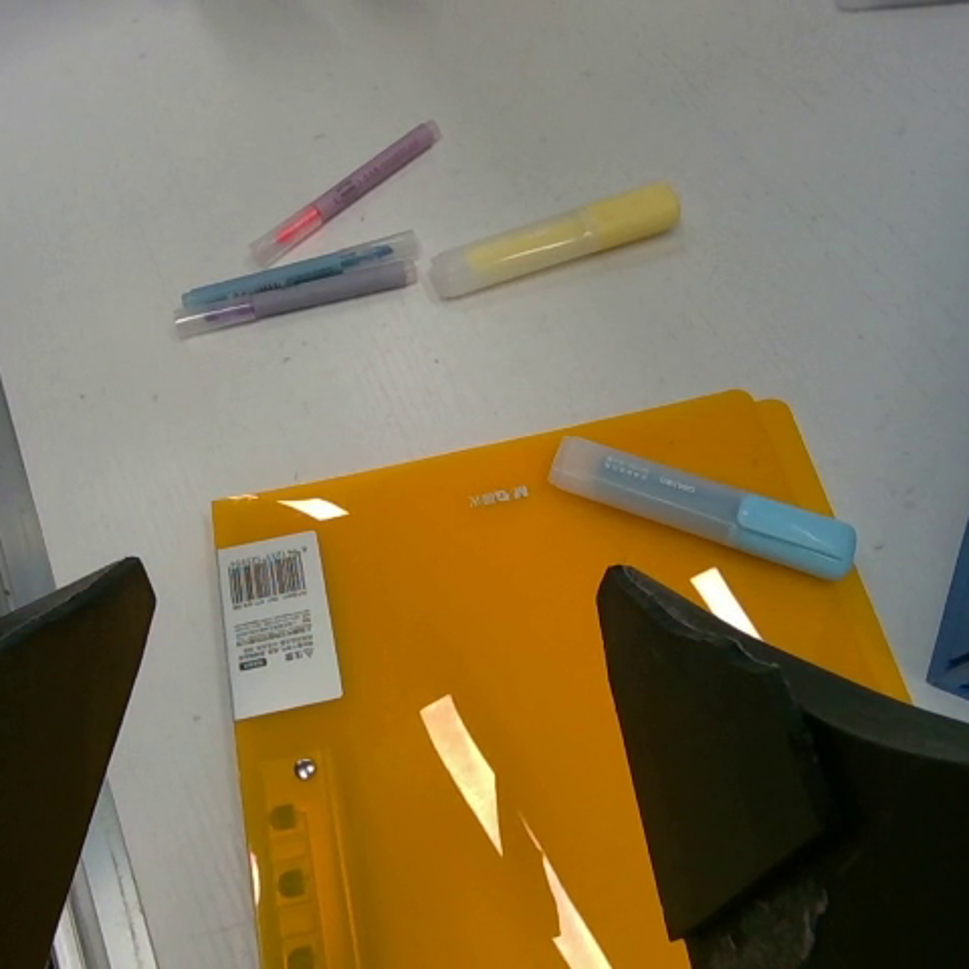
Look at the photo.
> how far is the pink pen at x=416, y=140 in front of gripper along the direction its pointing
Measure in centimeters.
33 cm
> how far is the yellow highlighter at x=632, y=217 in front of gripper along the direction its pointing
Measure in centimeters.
25 cm
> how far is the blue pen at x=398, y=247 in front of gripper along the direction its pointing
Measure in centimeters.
26 cm
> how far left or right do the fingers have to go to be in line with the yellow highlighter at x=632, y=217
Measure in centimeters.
11 cm right
